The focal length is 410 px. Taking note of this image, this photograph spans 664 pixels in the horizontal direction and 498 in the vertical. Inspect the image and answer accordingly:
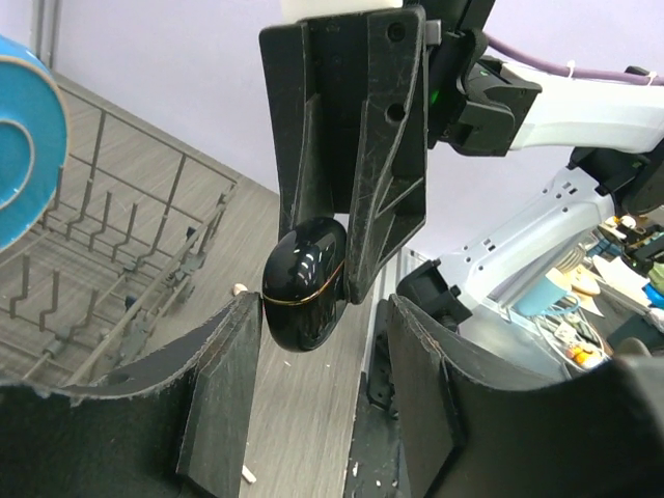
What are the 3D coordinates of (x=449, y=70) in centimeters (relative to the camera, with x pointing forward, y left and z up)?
(26.9, -7.8, 12.0)

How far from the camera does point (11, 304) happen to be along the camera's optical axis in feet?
1.21

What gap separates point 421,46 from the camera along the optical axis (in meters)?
0.17

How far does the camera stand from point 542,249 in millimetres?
458

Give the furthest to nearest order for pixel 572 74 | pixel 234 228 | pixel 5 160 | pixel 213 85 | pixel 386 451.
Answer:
pixel 213 85
pixel 234 228
pixel 386 451
pixel 572 74
pixel 5 160

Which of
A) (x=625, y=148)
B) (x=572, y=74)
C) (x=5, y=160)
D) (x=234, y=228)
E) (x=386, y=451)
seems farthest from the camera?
(x=234, y=228)

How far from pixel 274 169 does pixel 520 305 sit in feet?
1.90

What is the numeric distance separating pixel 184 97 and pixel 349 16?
2.175ft

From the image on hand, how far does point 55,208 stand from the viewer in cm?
43.0

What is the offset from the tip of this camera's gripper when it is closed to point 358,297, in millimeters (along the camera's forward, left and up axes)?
(13, -13, 0)

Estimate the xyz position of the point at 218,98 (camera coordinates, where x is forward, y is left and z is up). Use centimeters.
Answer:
(74.0, 20.9, 28.0)

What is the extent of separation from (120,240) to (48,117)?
0.18m

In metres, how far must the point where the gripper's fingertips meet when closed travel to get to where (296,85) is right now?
0.10

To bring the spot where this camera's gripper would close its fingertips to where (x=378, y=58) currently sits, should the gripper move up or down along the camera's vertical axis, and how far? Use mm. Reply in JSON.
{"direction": "up", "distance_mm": 99}

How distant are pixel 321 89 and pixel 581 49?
63.2 cm

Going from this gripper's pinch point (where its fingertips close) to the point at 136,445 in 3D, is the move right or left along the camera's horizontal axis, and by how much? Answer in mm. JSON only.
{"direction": "left", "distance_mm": 24}

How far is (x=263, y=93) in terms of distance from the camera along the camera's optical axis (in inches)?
28.45

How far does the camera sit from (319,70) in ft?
0.63

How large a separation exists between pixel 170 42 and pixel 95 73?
0.17 metres

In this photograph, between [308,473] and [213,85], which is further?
[213,85]

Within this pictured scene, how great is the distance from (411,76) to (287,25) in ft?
0.20

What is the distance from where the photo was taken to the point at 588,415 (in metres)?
0.04

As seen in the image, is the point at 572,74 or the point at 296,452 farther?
the point at 296,452

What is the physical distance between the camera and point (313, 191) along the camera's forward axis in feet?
0.63

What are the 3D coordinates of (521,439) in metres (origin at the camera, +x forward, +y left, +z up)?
(0.052, -0.024, -0.024)

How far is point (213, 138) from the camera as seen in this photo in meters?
0.78
